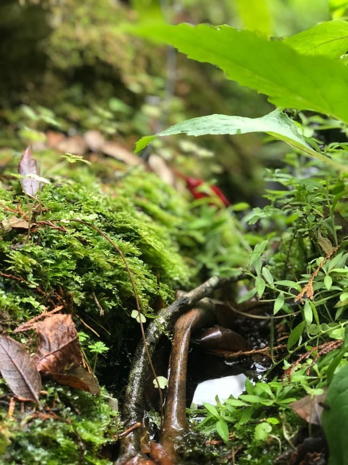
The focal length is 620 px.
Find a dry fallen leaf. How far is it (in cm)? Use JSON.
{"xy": [57, 345], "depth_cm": 36.1}
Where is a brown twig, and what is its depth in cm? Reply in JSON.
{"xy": [179, 376], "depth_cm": 39.3}
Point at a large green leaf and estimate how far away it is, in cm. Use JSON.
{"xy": [239, 127], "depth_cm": 35.0}
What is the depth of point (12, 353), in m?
0.351
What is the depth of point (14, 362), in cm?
34.7
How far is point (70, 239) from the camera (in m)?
0.413
